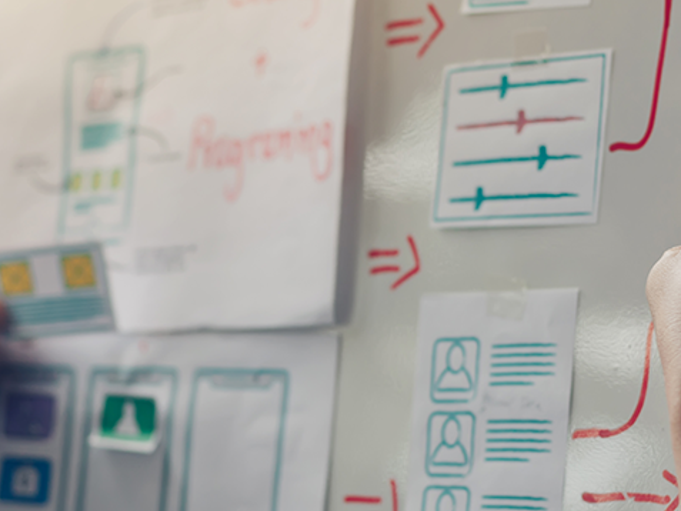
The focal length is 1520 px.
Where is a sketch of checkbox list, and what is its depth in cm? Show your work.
Position in the image: (523, 142)
Endpoints: (446, 226), (607, 50)
Span in pixels = √((607 - 446)² + (226 - 50)²) = 239 px
True span ≈ 9.4 cm
Depth = focal length · true span / span in pixels = 1520 · 9.4 / 239 = 59.8 cm
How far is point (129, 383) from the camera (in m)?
0.689
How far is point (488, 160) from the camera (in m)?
0.608
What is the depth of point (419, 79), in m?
0.629
